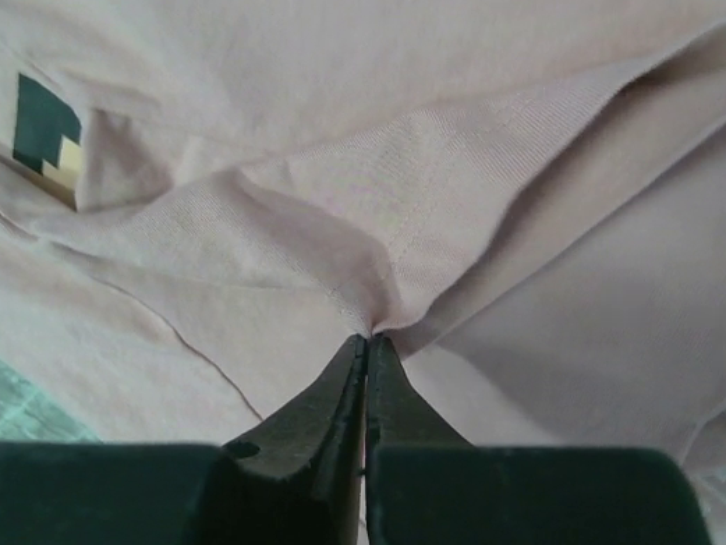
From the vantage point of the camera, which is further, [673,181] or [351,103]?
[351,103]

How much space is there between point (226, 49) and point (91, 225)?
0.234 ft

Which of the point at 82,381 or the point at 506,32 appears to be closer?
the point at 506,32

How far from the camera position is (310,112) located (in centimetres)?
16.4

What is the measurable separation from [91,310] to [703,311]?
20.4 centimetres

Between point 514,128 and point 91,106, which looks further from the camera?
point 91,106

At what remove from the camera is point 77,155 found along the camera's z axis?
0.658ft

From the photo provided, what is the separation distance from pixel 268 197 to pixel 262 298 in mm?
36

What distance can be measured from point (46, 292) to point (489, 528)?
0.229 metres

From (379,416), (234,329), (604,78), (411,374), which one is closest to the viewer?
(379,416)

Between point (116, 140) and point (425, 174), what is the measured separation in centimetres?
10.6

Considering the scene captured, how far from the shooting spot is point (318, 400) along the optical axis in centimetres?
9.8

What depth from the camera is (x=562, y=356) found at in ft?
0.492

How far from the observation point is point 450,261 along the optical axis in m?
0.143

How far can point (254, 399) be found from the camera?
0.650 feet

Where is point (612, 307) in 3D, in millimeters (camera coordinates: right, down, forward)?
(66, 9, 141)

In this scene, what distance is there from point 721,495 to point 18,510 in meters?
0.181

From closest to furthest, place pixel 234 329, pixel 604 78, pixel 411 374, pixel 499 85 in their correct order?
1. pixel 604 78
2. pixel 499 85
3. pixel 411 374
4. pixel 234 329

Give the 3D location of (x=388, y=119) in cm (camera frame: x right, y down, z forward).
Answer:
(0.7, -4.3, 15.6)

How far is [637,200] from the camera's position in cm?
13.1

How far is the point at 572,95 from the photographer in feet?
0.396

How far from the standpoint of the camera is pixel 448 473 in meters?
0.033

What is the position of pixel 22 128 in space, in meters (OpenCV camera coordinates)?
(-0.124, -0.052, 0.205)
